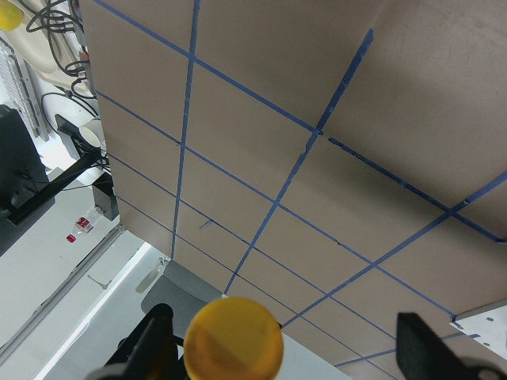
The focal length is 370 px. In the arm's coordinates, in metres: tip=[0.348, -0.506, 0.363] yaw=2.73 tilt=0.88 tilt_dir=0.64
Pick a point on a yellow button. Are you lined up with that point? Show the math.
Yellow button: pixel (233, 340)
Spot straight below the gripper: (452, 9)
Offset right in the picture ≈ -0.011 m
Offset up in the picture ≈ 0.015 m, ignoring height (the point only appears below the landing spot because of the viewpoint)
Picture right, in the arm's axes = (cos(yaw), sin(yaw)) = (cos(2.73), sin(2.73)) = (-0.916, 0.400)
Picture up, in the arm's axes = (-sin(yaw), cos(yaw)) = (-0.400, -0.916)
Move = offset right × picture right + offset up × picture up = -0.011 × (-0.916, 0.400) + 0.015 × (-0.400, -0.916) = (0.004, -0.018) m
Goal = tip + move = (0.348, -0.506) + (0.004, -0.018) = (0.352, -0.524) m
Distance to move = √(0.004² + (-0.018)²) = 0.018 m
Lined up (within 0.02 m)? 0.018 < 0.02, so yes
